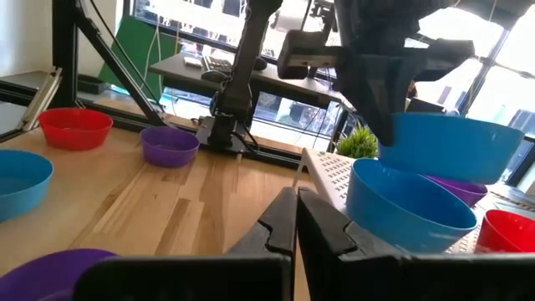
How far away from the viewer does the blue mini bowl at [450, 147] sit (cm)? 20.6 cm.
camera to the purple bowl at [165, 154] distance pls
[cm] 52.7 cm.
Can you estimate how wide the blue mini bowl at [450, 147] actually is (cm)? 4.7 cm.
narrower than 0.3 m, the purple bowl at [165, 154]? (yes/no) Yes.
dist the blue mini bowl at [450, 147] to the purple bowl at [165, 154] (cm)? 47.1 cm.
